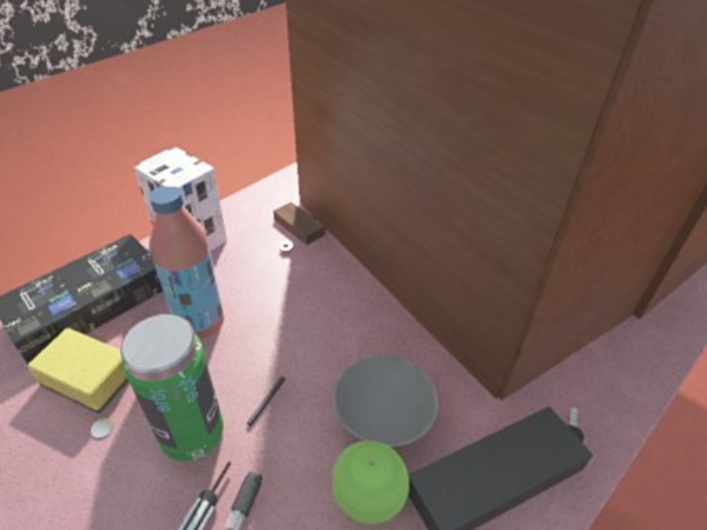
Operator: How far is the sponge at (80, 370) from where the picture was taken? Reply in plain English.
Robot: 19.9 inches, roughly.
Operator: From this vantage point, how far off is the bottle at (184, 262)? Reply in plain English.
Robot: 19.8 inches, roughly.
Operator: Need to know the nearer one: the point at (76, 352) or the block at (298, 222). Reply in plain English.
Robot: Closer: the point at (76, 352)
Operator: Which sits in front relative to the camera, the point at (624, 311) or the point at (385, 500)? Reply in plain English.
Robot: Going with the point at (385, 500).
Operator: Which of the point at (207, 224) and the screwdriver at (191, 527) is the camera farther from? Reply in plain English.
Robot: It would be the point at (207, 224).
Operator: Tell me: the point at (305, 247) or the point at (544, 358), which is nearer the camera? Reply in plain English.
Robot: That would be the point at (544, 358).
